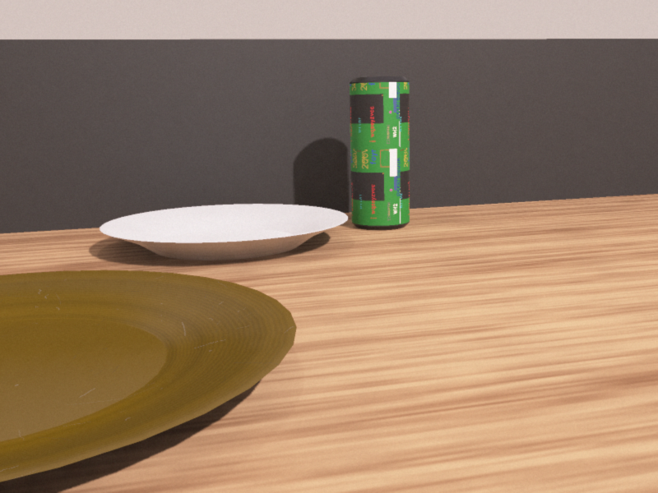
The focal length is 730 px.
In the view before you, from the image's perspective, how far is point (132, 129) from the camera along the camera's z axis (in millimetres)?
693

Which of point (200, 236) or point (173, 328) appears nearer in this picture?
point (173, 328)

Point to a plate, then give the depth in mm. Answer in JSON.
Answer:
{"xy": [224, 228], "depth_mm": 650}

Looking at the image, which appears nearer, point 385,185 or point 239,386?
point 239,386

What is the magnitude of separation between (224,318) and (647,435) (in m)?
0.189

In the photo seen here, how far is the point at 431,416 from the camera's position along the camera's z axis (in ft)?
0.853

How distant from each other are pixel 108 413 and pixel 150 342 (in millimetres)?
90

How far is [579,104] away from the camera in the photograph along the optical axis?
80.6 centimetres

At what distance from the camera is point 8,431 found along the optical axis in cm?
24.6

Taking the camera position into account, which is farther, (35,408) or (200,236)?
(200,236)

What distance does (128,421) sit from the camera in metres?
0.230

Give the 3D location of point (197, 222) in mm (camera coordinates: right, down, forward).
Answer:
(-118, -22, 655)

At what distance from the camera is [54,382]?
29.0cm

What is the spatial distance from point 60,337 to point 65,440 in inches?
5.43

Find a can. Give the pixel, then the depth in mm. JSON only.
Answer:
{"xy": [380, 152], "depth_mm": 631}

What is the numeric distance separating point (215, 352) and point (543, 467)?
141mm

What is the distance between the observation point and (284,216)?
0.657 meters

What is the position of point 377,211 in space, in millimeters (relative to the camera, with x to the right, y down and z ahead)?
(42, -31, 641)

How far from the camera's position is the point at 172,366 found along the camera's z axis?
301mm
